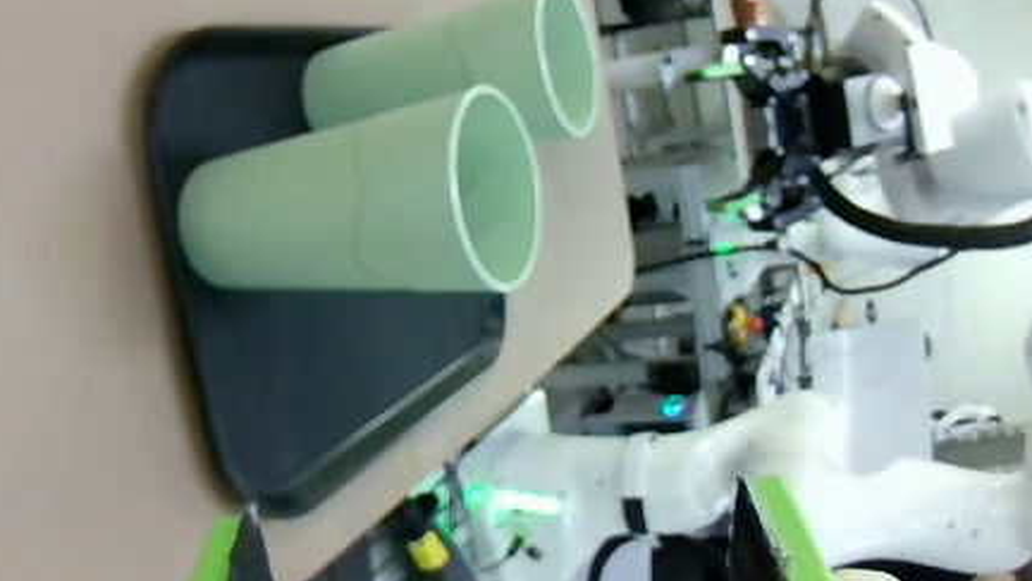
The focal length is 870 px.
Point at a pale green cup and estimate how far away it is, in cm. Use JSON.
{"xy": [419, 197], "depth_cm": 33.1}
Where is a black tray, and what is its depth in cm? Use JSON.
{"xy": [311, 381], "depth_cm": 49.0}
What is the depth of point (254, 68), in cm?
47.6
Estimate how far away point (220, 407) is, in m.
0.420
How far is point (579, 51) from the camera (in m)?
0.503
